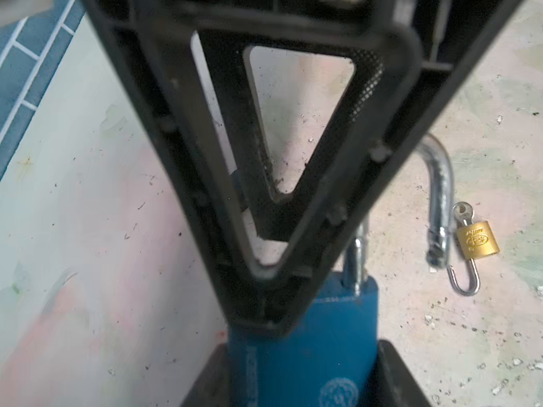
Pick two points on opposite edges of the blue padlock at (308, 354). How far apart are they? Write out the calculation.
Physical size ≈ 3.7 cm
Edges: (227, 352), (376, 356)
Size in pixels = √((376 − 227)² + (356 − 352)²) = 149 px
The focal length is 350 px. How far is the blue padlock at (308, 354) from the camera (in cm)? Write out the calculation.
Depth = focal length × physical size / size in pixels = 350 × 3.7 / 149 = 8.7 cm
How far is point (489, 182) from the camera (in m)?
0.24
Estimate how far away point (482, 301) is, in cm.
22.2
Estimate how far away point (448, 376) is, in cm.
21.4
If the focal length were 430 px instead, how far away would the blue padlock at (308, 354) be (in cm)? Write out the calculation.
Depth = focal length × physical size / size in pixels = 430 × 3.7 / 149 = 10.7 cm
